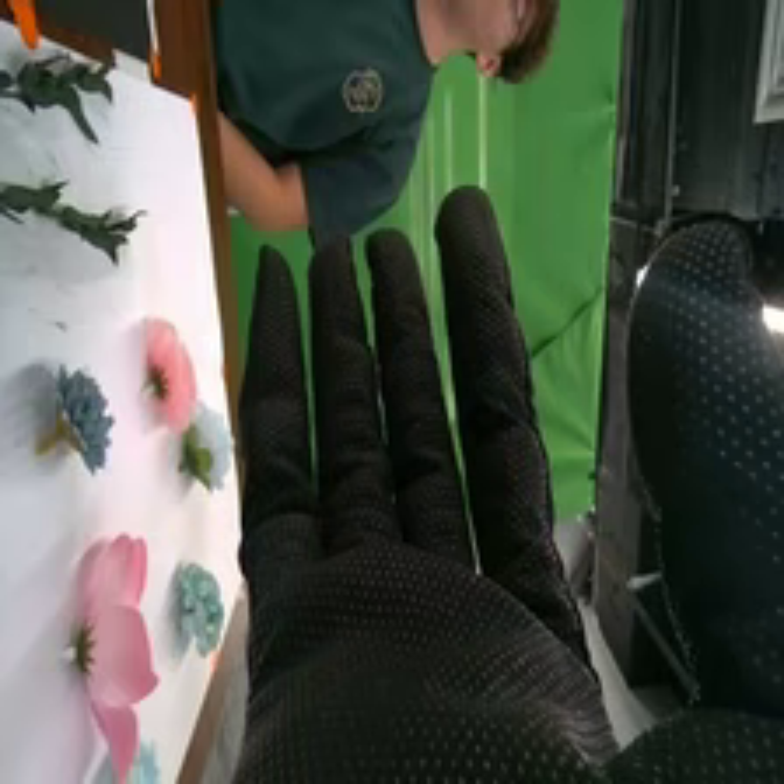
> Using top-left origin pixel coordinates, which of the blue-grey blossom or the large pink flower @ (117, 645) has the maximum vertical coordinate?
The large pink flower
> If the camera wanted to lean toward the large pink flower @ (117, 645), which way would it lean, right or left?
Left
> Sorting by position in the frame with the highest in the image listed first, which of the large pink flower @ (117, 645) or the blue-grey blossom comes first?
The blue-grey blossom
